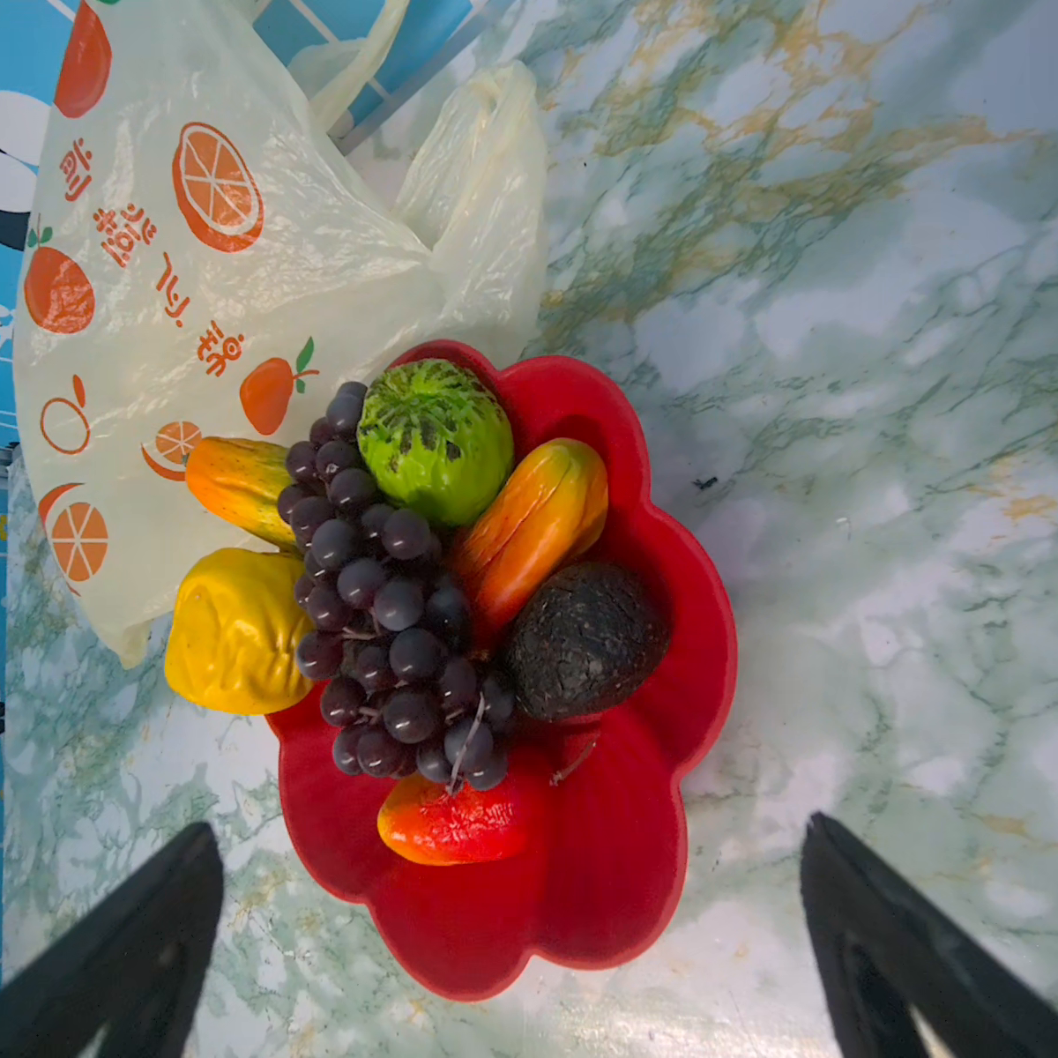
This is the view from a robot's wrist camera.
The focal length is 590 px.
**Question:** To put the bag seen at (223, 277) dead centre, is aiming the camera a bit more to the right the correct fix?
a. yes
b. no
**Answer:** b

**Question:** If a hook dragged the bag seen at (223, 277) horizontally until it reached the nearer side edge of the picture, would it move left or right?
a. left
b. right
**Answer:** a

